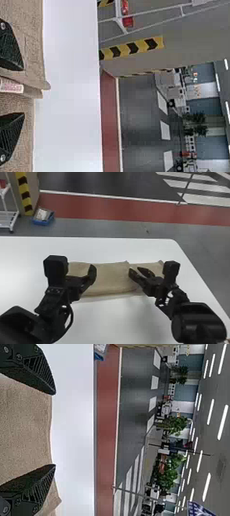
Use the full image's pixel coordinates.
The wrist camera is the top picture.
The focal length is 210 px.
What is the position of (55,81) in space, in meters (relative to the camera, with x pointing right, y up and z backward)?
(-0.097, 0.008, -0.331)

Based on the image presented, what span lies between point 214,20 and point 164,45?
0.463m

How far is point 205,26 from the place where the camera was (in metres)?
1.952

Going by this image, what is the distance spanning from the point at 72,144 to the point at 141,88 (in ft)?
15.004

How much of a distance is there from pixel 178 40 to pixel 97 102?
5.863 ft

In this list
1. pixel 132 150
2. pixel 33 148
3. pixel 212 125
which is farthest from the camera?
pixel 212 125

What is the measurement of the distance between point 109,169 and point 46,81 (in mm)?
2517

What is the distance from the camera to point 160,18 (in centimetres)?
211.5

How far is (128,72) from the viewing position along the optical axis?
9.200 feet

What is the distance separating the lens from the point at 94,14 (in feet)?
1.682

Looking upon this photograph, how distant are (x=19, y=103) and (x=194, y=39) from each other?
2052mm

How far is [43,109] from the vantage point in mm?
295

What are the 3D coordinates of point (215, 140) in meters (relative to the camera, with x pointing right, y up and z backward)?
(6.641, -3.683, -14.464)

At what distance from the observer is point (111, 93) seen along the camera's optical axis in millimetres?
2986

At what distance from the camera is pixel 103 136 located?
8.411ft

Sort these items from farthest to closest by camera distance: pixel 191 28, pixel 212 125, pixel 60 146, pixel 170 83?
pixel 212 125 → pixel 170 83 → pixel 191 28 → pixel 60 146

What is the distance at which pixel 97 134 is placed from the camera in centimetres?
43.2

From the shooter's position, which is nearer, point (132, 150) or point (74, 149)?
point (74, 149)

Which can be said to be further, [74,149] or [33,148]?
[74,149]

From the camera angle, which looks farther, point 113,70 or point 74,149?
point 113,70

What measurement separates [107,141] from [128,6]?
5.339 feet

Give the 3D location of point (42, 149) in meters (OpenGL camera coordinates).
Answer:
(-0.100, -0.088, -0.278)

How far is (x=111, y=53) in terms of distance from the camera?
89.71 inches
